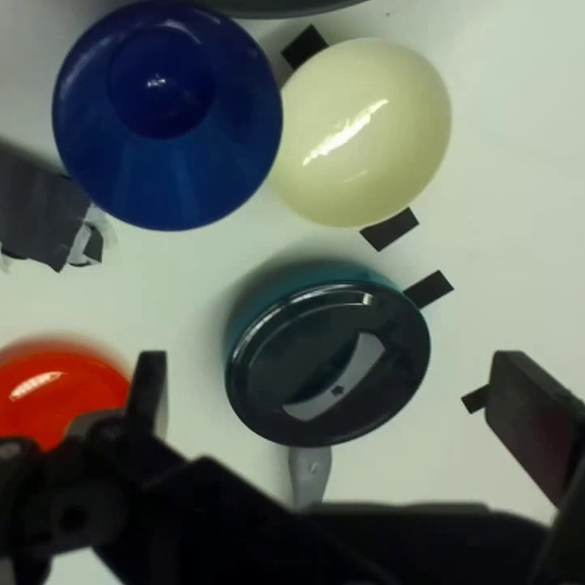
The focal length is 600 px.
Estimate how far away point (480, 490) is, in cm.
43.4
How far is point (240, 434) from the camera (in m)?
0.379
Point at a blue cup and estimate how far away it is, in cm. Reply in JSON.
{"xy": [165, 100], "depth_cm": 20.1}
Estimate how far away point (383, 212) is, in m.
0.275
